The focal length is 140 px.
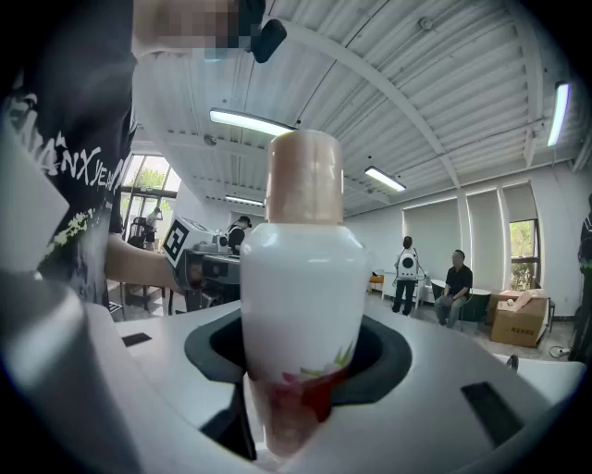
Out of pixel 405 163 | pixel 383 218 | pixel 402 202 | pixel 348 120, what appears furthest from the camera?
pixel 383 218

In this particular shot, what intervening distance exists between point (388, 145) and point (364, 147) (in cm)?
44.0

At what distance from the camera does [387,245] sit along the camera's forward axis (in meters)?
4.196

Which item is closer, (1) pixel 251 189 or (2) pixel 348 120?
(2) pixel 348 120

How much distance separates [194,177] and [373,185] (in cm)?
540.0

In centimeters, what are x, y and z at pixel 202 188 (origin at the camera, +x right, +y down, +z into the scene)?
(-366.4, -182.2, 468.8)

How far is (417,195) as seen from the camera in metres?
3.125

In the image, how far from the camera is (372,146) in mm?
2096

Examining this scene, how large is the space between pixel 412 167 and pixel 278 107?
2.885 meters

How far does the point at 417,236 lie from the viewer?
3362 millimetres

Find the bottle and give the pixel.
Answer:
[304,279]

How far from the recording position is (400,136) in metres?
1.694

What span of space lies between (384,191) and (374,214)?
4.170 ft

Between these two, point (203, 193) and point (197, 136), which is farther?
point (203, 193)

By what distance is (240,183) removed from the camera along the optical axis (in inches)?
163.01

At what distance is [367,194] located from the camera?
344.9cm

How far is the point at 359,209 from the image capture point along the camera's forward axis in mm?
5224

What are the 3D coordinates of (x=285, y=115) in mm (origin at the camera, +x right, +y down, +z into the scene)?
(-164, -1769, 1688)
